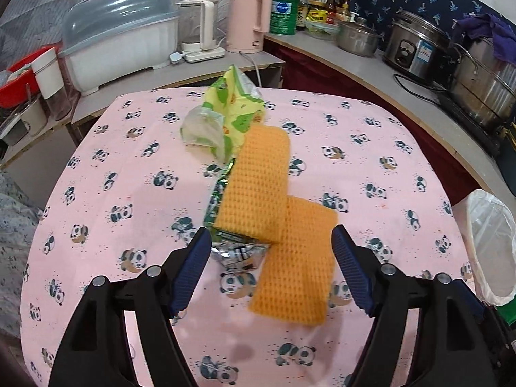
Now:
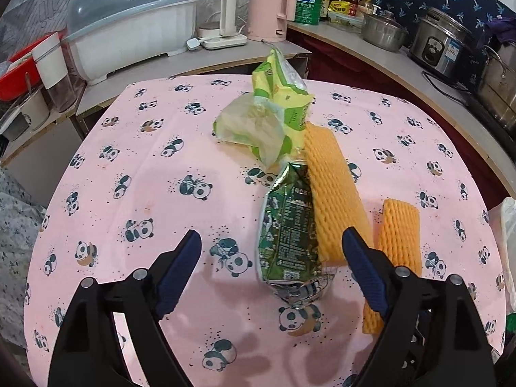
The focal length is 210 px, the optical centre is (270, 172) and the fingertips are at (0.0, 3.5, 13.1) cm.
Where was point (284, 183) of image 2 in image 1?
[228, 174]
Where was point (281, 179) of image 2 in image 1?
[226, 171]
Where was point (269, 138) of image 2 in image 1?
[216, 139]
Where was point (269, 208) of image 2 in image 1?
[215, 193]
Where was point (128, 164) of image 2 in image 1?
[115, 163]
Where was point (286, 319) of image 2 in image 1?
[225, 282]
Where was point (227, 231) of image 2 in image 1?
[185, 212]
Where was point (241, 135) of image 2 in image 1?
[202, 138]
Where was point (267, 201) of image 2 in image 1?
[215, 188]
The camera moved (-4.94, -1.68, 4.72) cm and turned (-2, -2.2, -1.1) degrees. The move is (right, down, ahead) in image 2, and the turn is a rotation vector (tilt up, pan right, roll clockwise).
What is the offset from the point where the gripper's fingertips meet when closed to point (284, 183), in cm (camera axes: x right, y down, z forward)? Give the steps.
In image 1: (228, 174)
Lens distortion: small
With the camera's turn undone = (228, 174) rotated by (2, 2.2, 1.1) degrees = (236, 166)
Parallax in x = 236 - 284 = -48 px
Pixels from centre = 236 - 270 = -34 px
Depth = (focal length * move right - pixels from centre * move ahead) / parallax = (210 * (-4.94) - (-34) * 4.72) / (-48) = (-1037.4 - (-160.48)) / (-48) = -876.92 / (-48) = 18.3 cm
Right of the camera = (x - centre x) * depth / focal length = (284 - 270) * 18.3 / 210 = 1.2 cm
Down from the camera = (y - centre y) * depth / focal length = (183 - 172) * 18.3 / 210 = 1.0 cm
From the fingertips = (right, down, depth) - fingertips = (1.2, 1.0, 18.3) - (0.0, 3.5, 13.1) = (1.2, -2.5, 5.2) cm
Is that point where the fingertips would close? no
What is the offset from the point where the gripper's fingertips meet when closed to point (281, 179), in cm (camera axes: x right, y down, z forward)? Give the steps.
In image 1: (226, 171)
Lens distortion: small
With the camera's turn undone = (226, 171) rotated by (2, 2.2, 1.1) degrees = (234, 163)
Parallax in x = 234 - 281 = -47 px
Pixels from centre = 234 - 270 = -36 px
Depth = (focal length * move right - pixels from centre * move ahead) / parallax = (210 * (-4.94) - (-36) * 4.72) / (-47) = (-1037.4 - (-169.92)) / (-47) = -867.48 / (-47) = 18.5 cm
Right of the camera = (x - centre x) * depth / focal length = (281 - 270) * 18.5 / 210 = 1.0 cm
Down from the camera = (y - centre y) * depth / focal length = (179 - 172) * 18.5 / 210 = 0.6 cm
From the fingertips = (right, down, depth) - fingertips = (1.0, 0.6, 18.5) - (0.0, 3.5, 13.1) = (1.0, -2.9, 5.4) cm
Is that point where the fingertips would close? no
